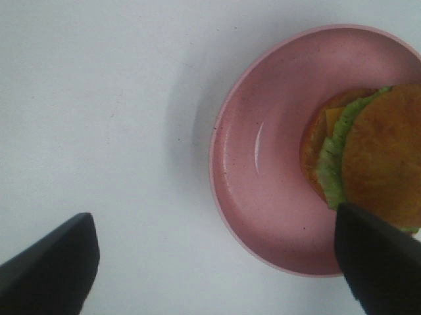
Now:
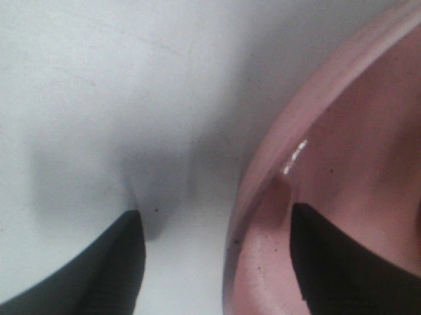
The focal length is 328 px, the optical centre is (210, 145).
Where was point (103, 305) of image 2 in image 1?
on the gripper
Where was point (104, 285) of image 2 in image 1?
on the gripper
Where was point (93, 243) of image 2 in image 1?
on the gripper
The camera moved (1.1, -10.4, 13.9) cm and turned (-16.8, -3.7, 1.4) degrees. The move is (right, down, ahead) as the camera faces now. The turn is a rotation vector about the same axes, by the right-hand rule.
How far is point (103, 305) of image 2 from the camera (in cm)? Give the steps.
Match in image 1: it moves with the camera, so can't triangulate
Depth by eye ≈ 9.6 cm
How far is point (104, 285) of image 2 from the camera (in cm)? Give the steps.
Match in image 1: it moves with the camera, so can't triangulate
Depth by eye ≈ 9.6 cm
